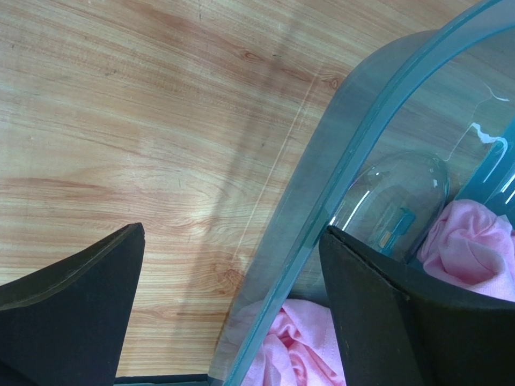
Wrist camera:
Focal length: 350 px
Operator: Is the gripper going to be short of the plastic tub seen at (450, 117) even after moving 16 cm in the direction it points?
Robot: Nope
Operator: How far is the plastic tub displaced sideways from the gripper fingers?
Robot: 14.6 cm right to line up with the plastic tub.
